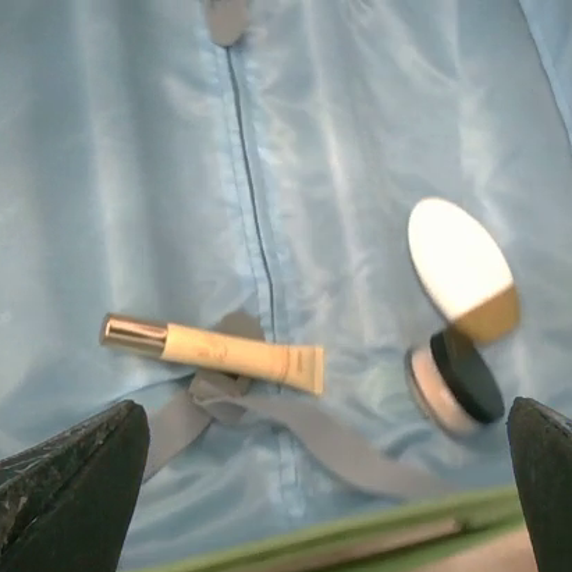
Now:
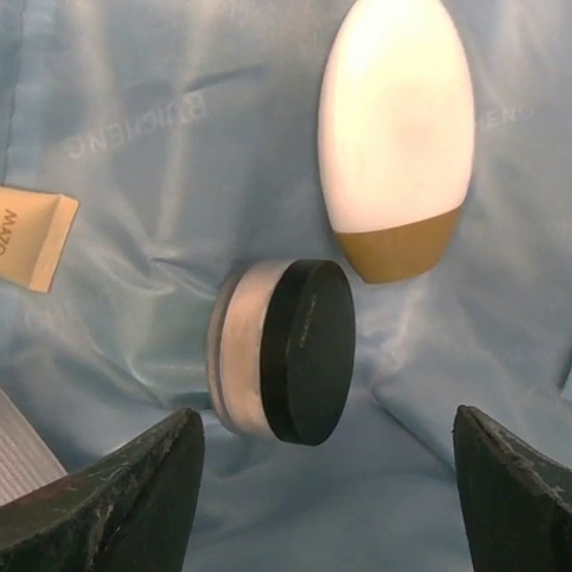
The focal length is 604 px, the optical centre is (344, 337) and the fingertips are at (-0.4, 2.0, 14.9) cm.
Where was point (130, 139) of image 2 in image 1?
[337, 307]
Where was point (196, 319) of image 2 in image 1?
[398, 377]
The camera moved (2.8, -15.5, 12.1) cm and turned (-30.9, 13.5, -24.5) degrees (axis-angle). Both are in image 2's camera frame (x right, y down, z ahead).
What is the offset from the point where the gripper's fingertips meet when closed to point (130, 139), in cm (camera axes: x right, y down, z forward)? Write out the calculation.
Match in image 1: (337, 307)
Lens distortion: small
With the camera's turn undone = (337, 307) rotated by (30.9, -13.5, 24.5) degrees = (275, -99)
Disparity in y = -99 - 139 = -238 px
Pixels from centre = -99 - 337 = -436 px
Depth = (focal length * move down - pixels from centre * move ahead) / disparity = (604 * (-15.5) - (-436) * 12.1) / (-238) = (-9362 - (-5275.6)) / (-238) = -4086.4 / (-238) = 17.2 cm
Right of the camera = (x - centre x) * depth / focal length = (130 - 344) * 17.2 / 604 = -6.1 cm
Down from the camera = (y - centre y) * depth / focal length = (139 - 337) * 17.2 / 604 = -5.6 cm
Offset = (right, down, depth) - fingertips = (-6.1, -5.6, 17.2) - (-0.4, 2.0, 14.9) = (-5.7, -7.6, 2.3) cm
Between the fingers? no
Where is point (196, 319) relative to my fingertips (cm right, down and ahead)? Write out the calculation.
Match in image 1: (398, 377)
Lens distortion: small
With the camera's turn undone = (398, 377) rotated by (30.9, -13.5, 24.5) degrees = (306, 26)
Disparity in y = 26 - 319 = -293 px
Pixels from centre = 26 - 337 = -311 px
Depth = (focal length * move down - pixels from centre * move ahead) / disparity = (604 * (-15.5) - (-311) * 12.1) / (-293) = (-9362 - (-3763.1)) / (-293) = -5598.9 / (-293) = 19.1 cm
Right of the camera = (x - centre x) * depth / focal length = (196 - 344) * 19.1 / 604 = -4.7 cm
Down from the camera = (y - centre y) * depth / focal length = (319 - 337) * 19.1 / 604 = -0.6 cm
Offset = (right, down, depth) - fingertips = (-4.7, -0.6, 19.1) - (-0.4, 2.0, 14.9) = (-4.3, -2.6, 4.2) cm
Between the fingers? no
